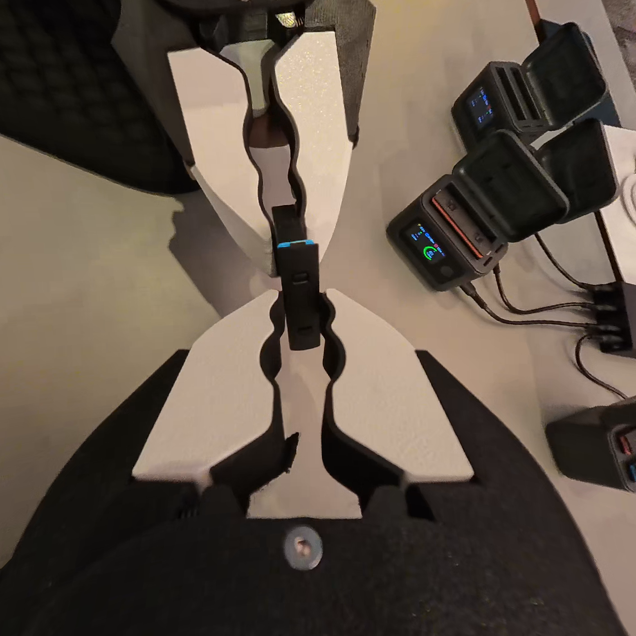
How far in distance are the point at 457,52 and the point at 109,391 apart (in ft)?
1.552

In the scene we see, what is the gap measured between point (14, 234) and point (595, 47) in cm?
72.1

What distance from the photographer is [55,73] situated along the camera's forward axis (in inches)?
7.74

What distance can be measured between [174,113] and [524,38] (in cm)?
51.1

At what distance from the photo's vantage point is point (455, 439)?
2.82 inches

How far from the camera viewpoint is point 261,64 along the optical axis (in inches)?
5.56

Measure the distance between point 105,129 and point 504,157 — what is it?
26.8 cm

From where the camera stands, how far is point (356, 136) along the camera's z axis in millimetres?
141

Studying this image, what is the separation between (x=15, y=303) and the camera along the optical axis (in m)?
0.180

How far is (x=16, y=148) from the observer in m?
0.197

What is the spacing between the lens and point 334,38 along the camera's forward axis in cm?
12.9

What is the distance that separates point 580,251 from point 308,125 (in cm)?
36.9

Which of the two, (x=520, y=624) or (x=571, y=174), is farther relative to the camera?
(x=571, y=174)

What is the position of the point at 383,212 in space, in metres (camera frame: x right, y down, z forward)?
(0.056, -0.092, 0.287)

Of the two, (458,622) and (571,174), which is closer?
(458,622)

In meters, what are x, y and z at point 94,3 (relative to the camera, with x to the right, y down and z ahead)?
(-0.141, -0.198, 0.198)

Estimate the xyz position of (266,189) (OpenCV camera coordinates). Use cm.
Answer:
(-4.1, -10.0, 25.3)

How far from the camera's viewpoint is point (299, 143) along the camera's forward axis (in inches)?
5.20

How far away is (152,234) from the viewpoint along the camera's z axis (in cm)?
21.5

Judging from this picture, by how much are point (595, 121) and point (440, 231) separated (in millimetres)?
161
